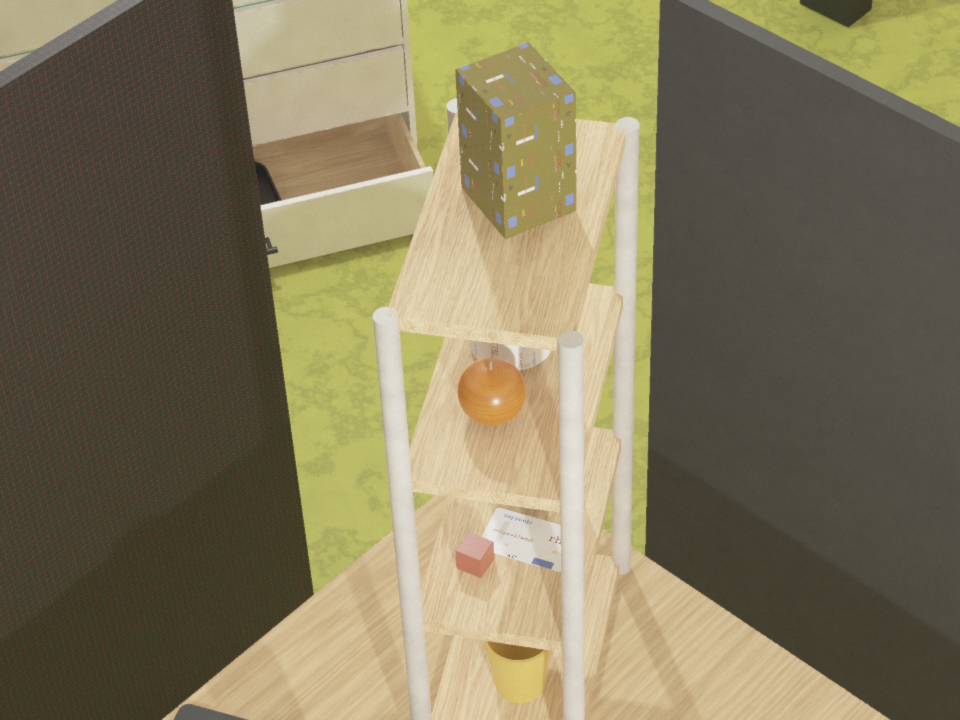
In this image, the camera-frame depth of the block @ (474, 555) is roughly 2.13 m.
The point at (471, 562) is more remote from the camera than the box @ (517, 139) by 0.31 m.
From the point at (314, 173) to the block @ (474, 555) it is 1.90 m.
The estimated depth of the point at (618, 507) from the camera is 2.34 m.
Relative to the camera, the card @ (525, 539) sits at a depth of 2.17 m.
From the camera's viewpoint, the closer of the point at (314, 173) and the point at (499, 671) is the point at (499, 671).
